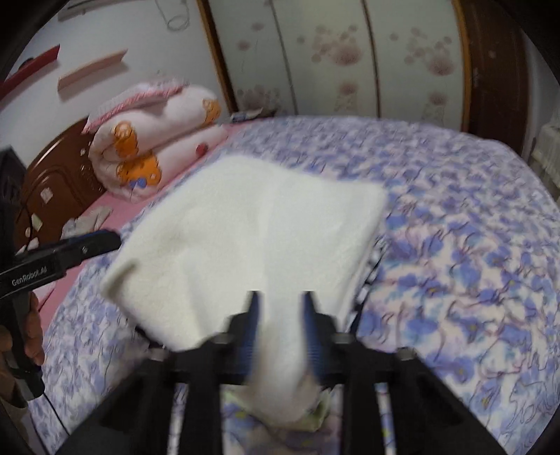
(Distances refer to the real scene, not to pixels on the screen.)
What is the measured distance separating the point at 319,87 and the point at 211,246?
1753mm

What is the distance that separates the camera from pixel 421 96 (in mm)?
1049

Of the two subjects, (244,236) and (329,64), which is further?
(329,64)

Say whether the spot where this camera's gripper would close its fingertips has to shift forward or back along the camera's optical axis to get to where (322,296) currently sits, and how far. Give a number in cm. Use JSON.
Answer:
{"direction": "forward", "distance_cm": 3.0}

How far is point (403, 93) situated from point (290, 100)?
0.954 meters

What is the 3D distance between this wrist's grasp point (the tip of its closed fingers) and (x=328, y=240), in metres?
0.085

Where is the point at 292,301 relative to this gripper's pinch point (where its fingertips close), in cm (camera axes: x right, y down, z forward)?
(0.8, 1.0, 3.2)

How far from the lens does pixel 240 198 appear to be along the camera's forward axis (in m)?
0.270

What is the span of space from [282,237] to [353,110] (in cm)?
168.7

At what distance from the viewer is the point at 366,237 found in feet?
0.623

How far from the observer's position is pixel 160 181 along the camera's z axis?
0.769 metres

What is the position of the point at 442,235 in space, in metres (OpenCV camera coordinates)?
(0.303, -0.012, 0.320)

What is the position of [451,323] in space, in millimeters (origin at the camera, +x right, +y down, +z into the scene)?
(228, 109, 203)

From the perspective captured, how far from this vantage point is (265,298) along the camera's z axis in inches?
6.78

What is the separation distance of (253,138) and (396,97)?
3.879 ft

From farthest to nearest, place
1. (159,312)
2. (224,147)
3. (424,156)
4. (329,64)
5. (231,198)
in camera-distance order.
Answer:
(329,64)
(224,147)
(424,156)
(231,198)
(159,312)

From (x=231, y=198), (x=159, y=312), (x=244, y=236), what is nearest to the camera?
(x=159, y=312)

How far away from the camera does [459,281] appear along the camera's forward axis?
0.247 m

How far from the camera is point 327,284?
164 millimetres

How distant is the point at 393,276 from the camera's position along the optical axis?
0.289 metres

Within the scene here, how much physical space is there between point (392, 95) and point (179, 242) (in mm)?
1729

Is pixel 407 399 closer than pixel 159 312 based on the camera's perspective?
Yes

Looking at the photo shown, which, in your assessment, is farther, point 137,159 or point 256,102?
point 256,102

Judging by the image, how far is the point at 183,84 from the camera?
0.831m

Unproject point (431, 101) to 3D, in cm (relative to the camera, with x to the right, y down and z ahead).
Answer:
(110.7, -103.3, 103.1)

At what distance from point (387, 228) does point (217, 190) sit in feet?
0.977

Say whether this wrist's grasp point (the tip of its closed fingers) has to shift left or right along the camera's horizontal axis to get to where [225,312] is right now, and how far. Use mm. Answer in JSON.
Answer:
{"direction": "left", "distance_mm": 49}
